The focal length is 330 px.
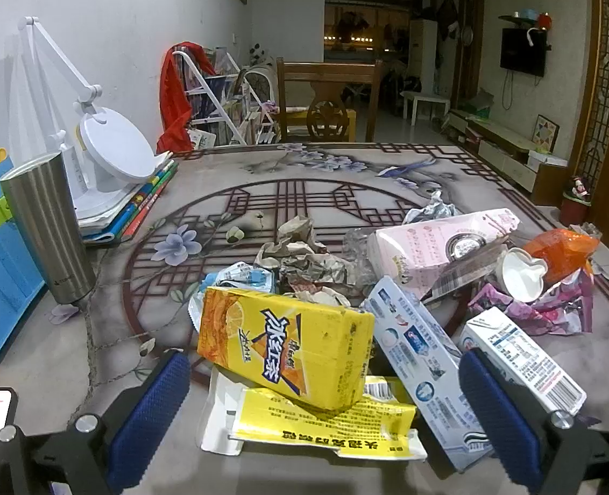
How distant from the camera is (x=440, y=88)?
4322mm

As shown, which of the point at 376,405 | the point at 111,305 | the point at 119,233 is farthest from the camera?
the point at 119,233

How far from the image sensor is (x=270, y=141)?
163.9 centimetres

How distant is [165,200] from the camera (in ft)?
1.771

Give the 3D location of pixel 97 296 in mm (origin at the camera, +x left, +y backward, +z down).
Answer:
(248, -336, 55)

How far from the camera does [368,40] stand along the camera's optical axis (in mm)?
4645

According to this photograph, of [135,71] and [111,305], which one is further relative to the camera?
[135,71]

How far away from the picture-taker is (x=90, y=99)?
39.3cm

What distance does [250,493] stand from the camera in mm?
171

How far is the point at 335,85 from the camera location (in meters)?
1.195

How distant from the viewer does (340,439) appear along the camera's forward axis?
17.4 centimetres

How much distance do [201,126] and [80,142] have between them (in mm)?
740

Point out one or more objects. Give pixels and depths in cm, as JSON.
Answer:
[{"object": "steel tumbler", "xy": [49, 227], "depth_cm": 28.5}, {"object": "flat yellow wrapper", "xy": [328, 424], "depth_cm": 18.0}, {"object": "toothpaste box", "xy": [415, 356], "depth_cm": 20.3}, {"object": "white desk lamp", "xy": [108, 147], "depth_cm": 42.1}, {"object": "yellow drink carton", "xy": [283, 346], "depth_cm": 18.8}, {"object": "white milk carton", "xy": [522, 359], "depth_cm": 18.7}]

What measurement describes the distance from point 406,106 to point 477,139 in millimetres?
1718

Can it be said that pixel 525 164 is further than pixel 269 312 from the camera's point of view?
Yes

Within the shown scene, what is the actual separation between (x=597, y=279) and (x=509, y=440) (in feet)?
1.465

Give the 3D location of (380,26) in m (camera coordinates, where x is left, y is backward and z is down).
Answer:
(-1.182, -4.499, -3.674)

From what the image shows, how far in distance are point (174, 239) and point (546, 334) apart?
0.471m
